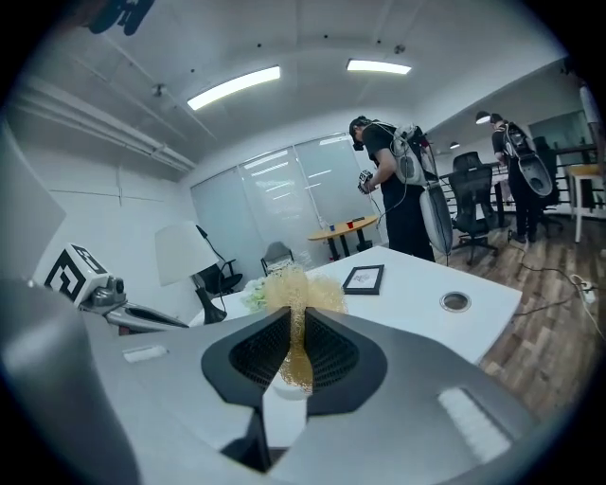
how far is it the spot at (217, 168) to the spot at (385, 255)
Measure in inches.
116.3 in
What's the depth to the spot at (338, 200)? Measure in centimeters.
242.6 cm
